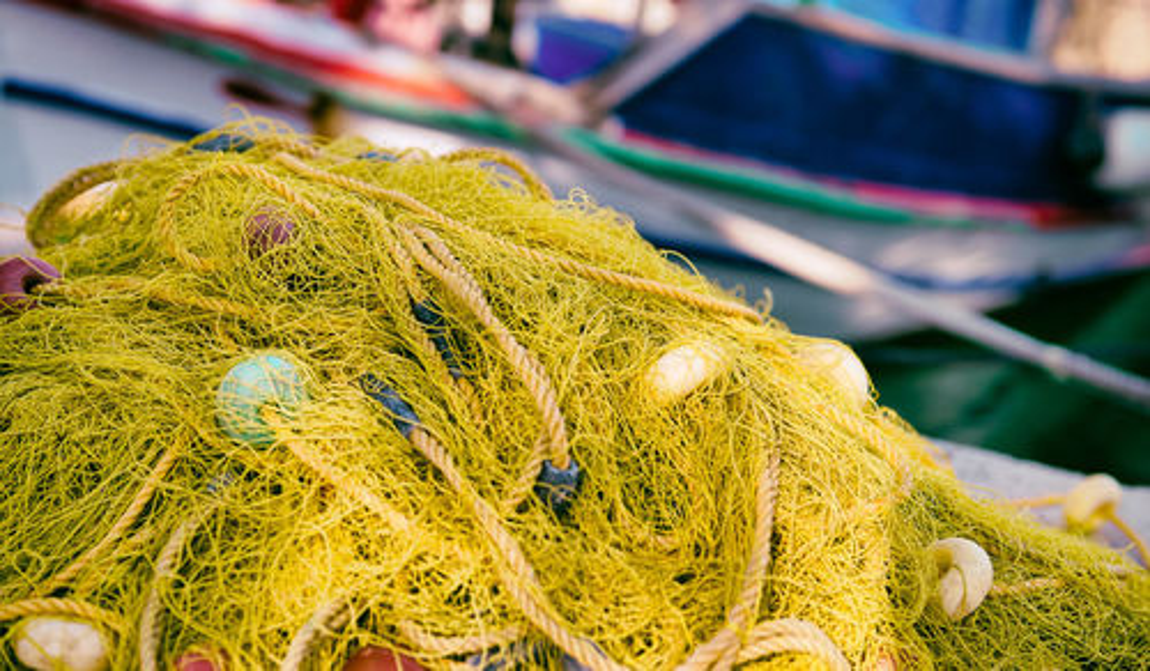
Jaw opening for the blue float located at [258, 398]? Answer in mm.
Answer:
Looks like 75 mm.
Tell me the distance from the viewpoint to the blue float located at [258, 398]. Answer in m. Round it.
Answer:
Estimated at 0.75 m.
